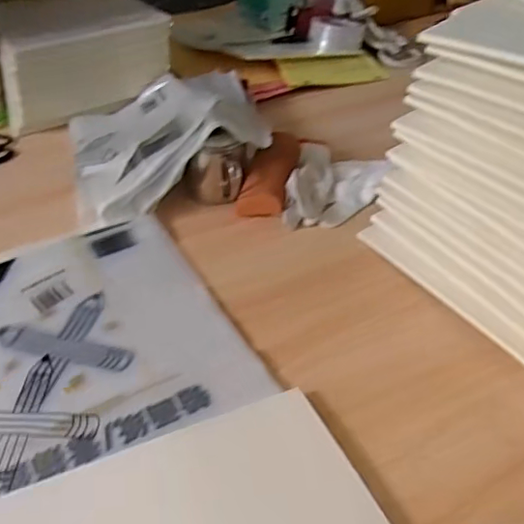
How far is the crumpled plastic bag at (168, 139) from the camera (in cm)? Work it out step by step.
Edges: (78, 217), (269, 126)
Actual size ≈ 31.5 cm
Size in pixels = √((269 − 78)² + (217 − 126)²) = 212 px
Focal length ≈ 570 px
Depth = focal length × actual size / size in pixels = 570 × 31.5 / 212 = 84.7 cm
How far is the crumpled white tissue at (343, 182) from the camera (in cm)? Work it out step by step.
Edges: (285, 186), (378, 186)
Actual size ≈ 12.9 cm
Size in pixels = 378 − 285 = 93 px
Depth = focal length × actual size / size in pixels = 570 × 12.9 / 93 = 79.1 cm
